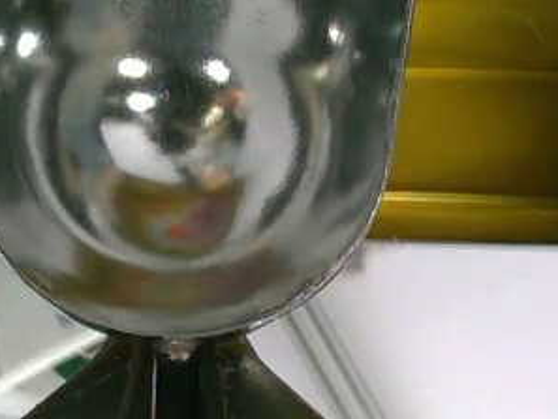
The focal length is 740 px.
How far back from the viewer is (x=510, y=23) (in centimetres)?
20.1

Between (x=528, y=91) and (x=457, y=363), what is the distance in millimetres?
486

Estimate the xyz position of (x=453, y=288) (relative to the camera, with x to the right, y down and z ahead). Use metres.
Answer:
(0.145, 0.066, 0.636)

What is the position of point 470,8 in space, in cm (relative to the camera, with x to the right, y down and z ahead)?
(4.9, -5.2, 19.8)

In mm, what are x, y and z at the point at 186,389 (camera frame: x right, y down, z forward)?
(-13, 26, 103)

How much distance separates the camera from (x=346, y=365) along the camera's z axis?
72.5cm

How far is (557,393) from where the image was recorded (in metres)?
0.599

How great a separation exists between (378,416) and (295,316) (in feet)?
0.404

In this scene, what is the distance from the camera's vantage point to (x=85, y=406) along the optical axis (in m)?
0.088

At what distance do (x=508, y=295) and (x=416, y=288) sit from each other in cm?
8.3

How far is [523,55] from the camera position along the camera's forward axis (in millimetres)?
205

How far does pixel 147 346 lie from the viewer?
0.111m

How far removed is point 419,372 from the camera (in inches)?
26.80

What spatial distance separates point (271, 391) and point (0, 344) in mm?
288

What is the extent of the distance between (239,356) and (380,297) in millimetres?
591

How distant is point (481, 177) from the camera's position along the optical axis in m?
0.193

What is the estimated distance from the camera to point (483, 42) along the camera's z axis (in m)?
0.202
